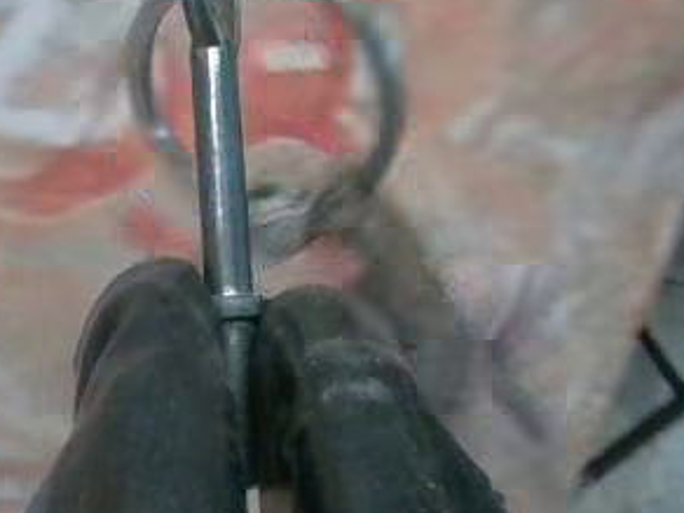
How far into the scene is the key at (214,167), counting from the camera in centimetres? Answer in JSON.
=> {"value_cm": 10.0}
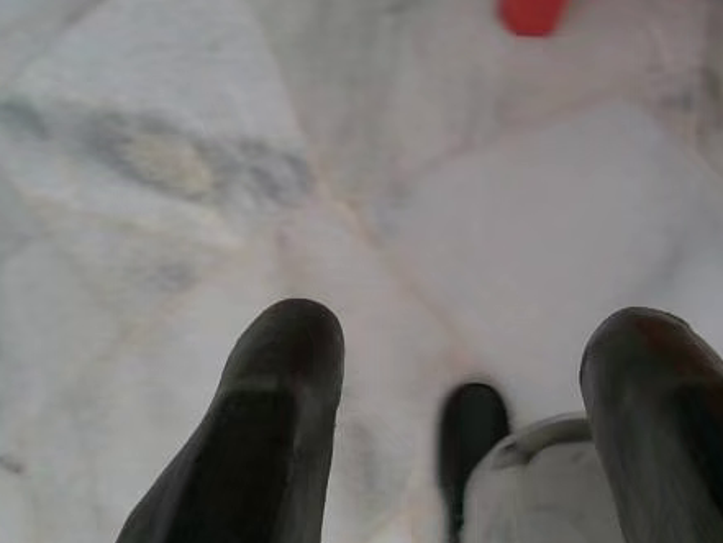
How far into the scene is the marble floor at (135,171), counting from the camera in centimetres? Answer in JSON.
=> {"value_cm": 72.0}
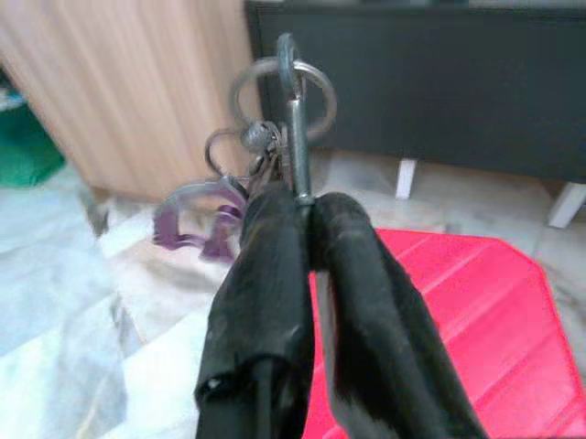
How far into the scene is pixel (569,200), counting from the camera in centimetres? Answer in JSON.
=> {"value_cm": 90.6}
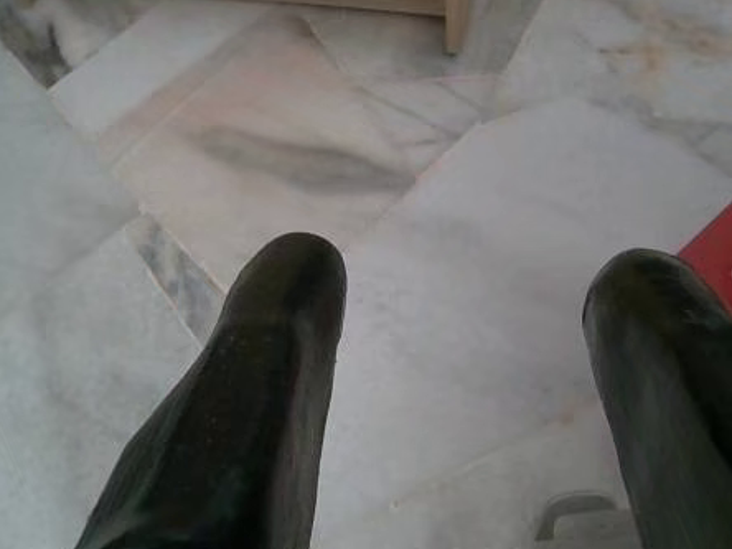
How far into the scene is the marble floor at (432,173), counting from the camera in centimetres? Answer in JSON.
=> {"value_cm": 71.3}
